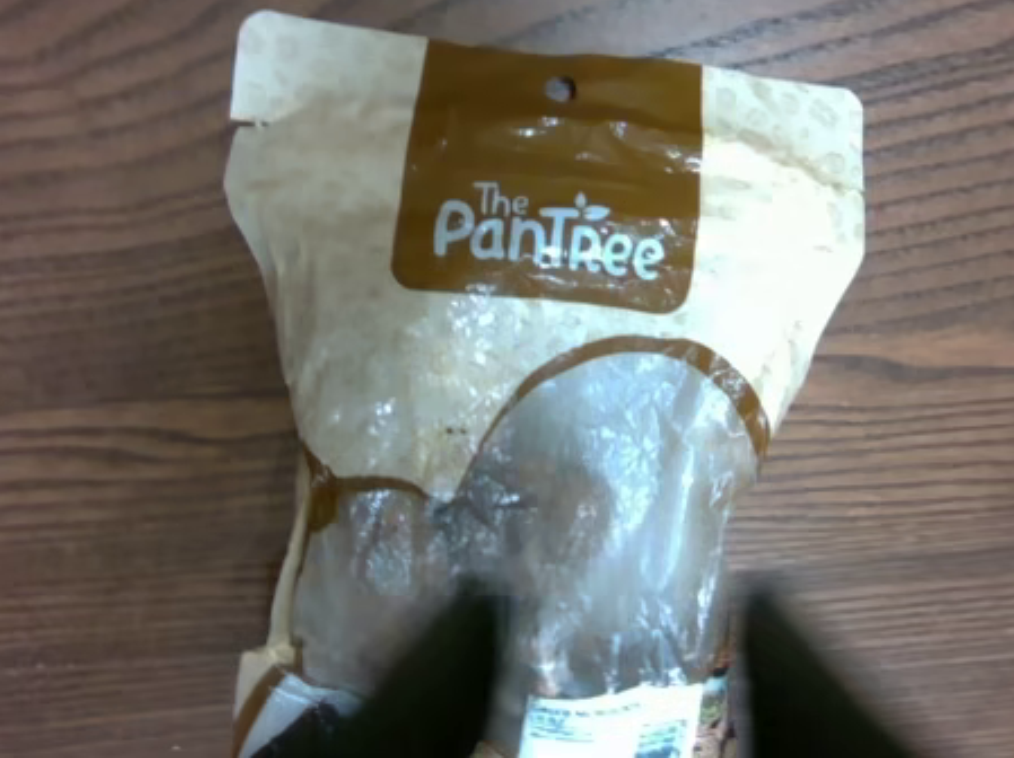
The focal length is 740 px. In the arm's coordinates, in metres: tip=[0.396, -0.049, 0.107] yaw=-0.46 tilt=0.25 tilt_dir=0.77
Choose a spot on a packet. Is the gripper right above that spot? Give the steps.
Packet: at (554, 228)
Going straight down, the gripper lands at: (560, 413)
Offset right in the picture ≈ -0.001 m
Offset up in the picture ≈ 0.044 m
Picture right, in the arm's axes = (cos(yaw), sin(yaw)) = (cos(-0.46), sin(-0.46)) = (0.896, -0.444)
Picture up, in the arm's axes = (-sin(yaw), cos(yaw)) = (0.444, 0.896)
Move = offset right × picture right + offset up × picture up = -0.001 × (0.896, -0.444) + 0.044 × (0.444, 0.896) = (0.019, 0.040) m
New position = tip + move = (0.396, -0.049) + (0.019, 0.040) = (0.415, -0.009) m
Length of the move = √(0.019² + 0.040²) = 0.044 m
Lined up (within 0.02 m)? 0.044 ≥ 0.02, so no
